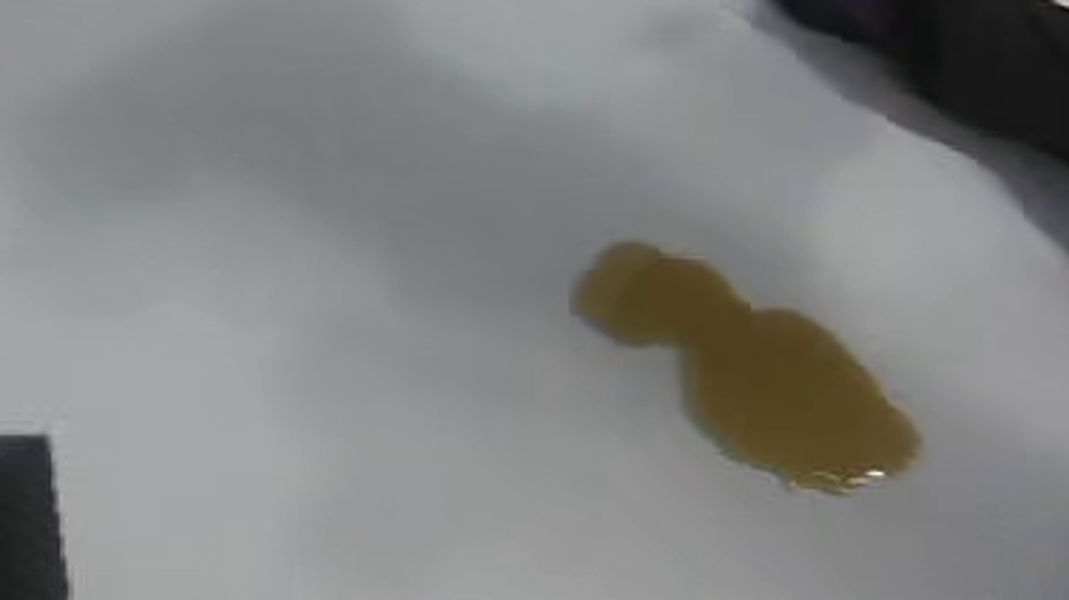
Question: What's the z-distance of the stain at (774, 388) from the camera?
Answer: approx. 27.6 cm

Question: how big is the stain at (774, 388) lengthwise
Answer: approx. 6.7 cm

